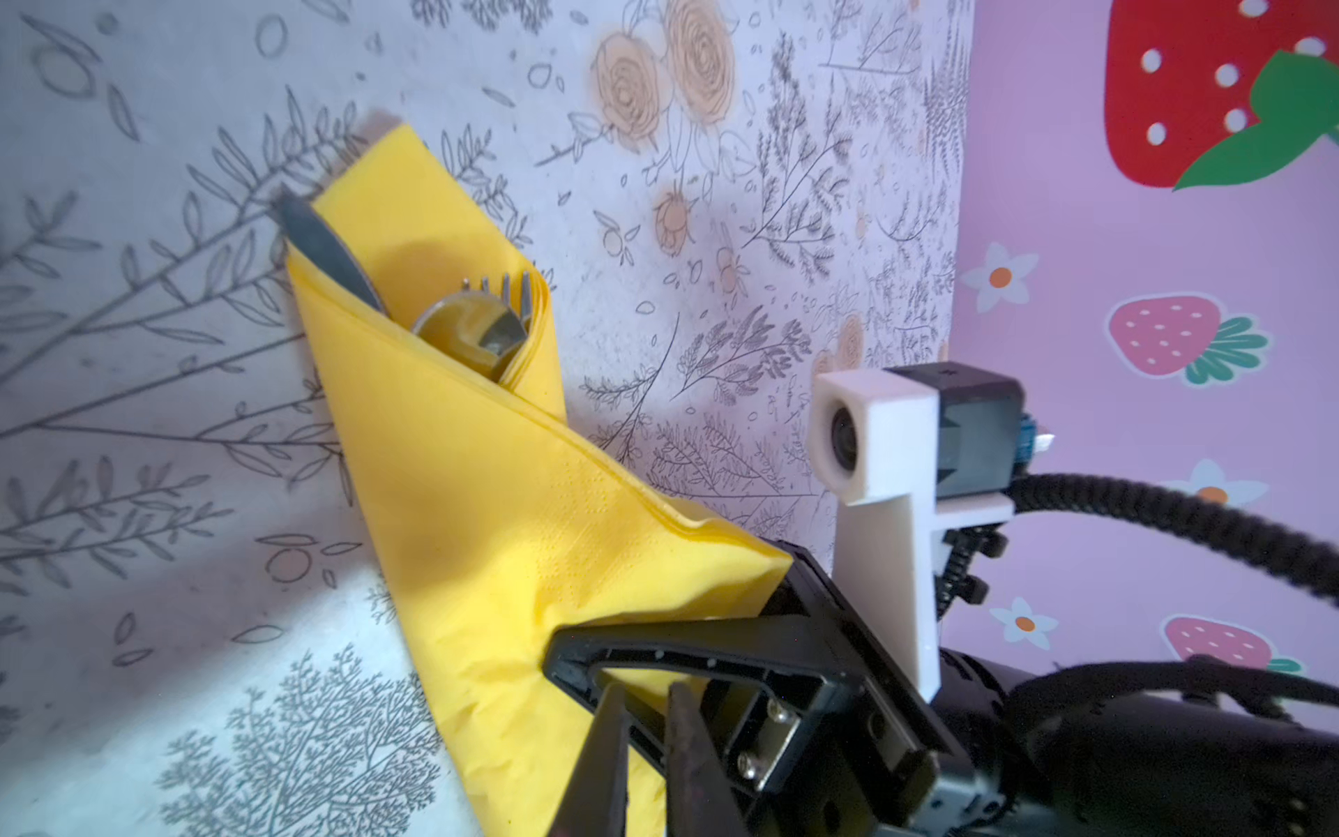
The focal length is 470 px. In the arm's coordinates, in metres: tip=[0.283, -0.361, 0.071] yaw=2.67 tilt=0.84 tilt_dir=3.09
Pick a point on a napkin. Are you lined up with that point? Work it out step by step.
Napkin: at (523, 538)
Where the gripper would land, going straight down: (517, 619)
Error right in the picture ~ 0.000 m
Error up in the picture ~ 0.022 m
Picture right, in the arm's axes = (cos(yaw), sin(yaw)) = (cos(2.67), sin(2.67)) = (-0.891, 0.454)
Picture up, in the arm's axes = (-sin(yaw), cos(yaw)) = (-0.454, -0.891)
Move = error right * picture right + error up * picture up = 0.000 * (-0.891, 0.454) + 0.022 * (-0.454, -0.891) = (-0.010, -0.020) m
Target = tip + move = (0.283, -0.361) + (-0.010, -0.020) = (0.273, -0.381) m
Length of the move = sqrt((-0.010)**2 + (-0.020)**2) = 0.022 m
Lined up (within 0.02 m)? 0.022 >= 0.02, so no
